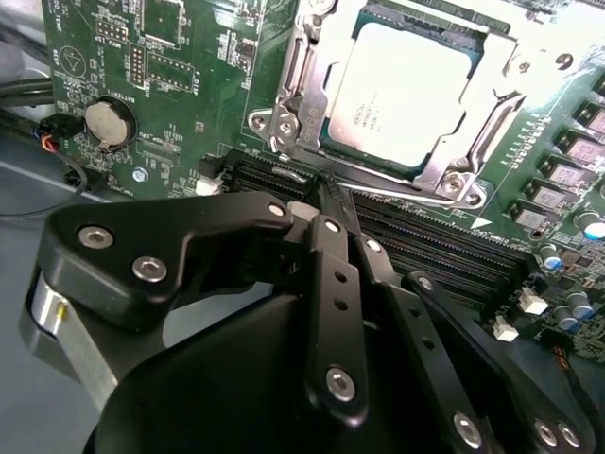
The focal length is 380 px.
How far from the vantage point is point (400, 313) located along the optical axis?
93mm

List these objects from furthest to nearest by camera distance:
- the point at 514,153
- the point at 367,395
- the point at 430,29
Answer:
1. the point at 514,153
2. the point at 430,29
3. the point at 367,395

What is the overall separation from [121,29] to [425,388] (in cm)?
16.4

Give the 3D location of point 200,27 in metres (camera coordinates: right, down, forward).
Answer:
(-0.038, -0.074, 0.141)

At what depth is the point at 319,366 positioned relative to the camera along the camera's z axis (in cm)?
6.6

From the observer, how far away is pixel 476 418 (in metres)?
0.071

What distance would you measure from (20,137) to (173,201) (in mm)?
174

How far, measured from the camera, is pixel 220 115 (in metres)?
0.160

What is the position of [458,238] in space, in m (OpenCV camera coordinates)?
(0.069, 0.007, 0.164)

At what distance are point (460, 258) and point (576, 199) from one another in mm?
50

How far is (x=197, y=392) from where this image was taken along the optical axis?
0.061 m

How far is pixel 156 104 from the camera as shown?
0.535ft

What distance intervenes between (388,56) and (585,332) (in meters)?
0.166

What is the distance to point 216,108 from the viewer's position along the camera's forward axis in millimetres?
158

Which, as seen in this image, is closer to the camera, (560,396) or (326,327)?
(326,327)

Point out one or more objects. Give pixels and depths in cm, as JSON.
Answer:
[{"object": "socket", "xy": [312, 104], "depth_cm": 14.1}, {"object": "cpu", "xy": [406, 95], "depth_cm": 13.2}, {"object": "green motherboard", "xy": [169, 66], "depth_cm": 15.2}]

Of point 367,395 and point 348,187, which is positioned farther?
point 348,187

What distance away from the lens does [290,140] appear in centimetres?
15.4
